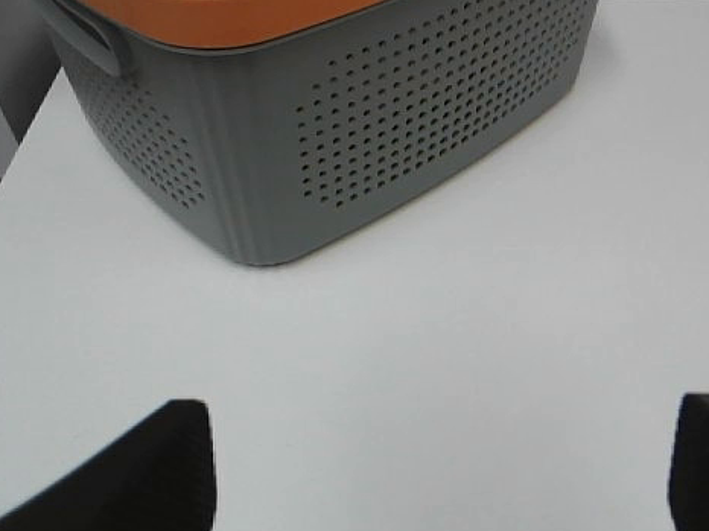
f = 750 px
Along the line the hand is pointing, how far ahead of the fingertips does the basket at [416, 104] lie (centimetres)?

~34.4 centimetres

